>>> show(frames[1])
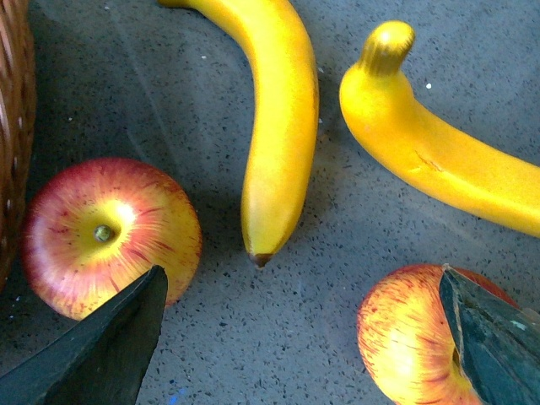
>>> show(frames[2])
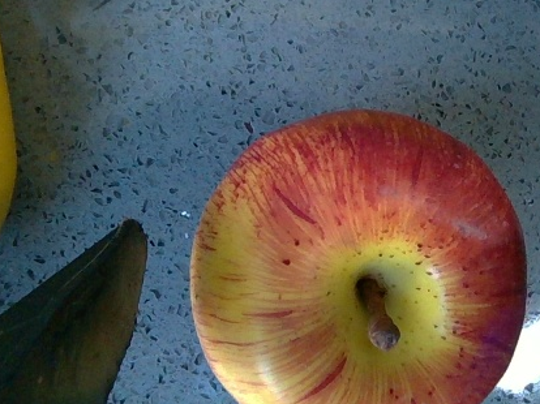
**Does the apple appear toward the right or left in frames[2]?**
right

